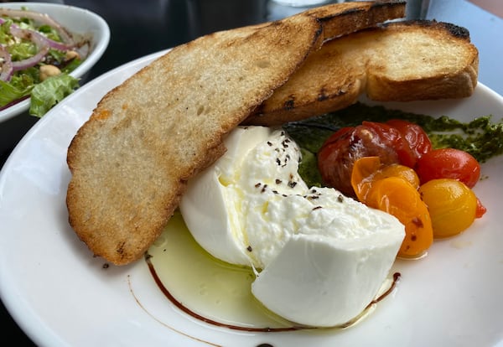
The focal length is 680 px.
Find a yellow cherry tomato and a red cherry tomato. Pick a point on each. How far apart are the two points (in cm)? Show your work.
Yellow cherry tomato: at (404, 212), depth ~ 27.4 cm
Red cherry tomato: at (350, 152), depth ~ 29.3 cm
Difference across the image ~ 3.1 cm
Depth difference = 29.3 - 27.4 = 1.9 cm
Distance = sqrt(difference across the image**2 + depth difference**2) = sqrt(3.1**2 + 1.9**2) = 3.6 cm
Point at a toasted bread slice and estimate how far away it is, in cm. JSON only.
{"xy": [377, 71], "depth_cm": 31.7}
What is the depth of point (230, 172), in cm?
28.1
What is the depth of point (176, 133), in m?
0.284
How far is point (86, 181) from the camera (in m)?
0.289
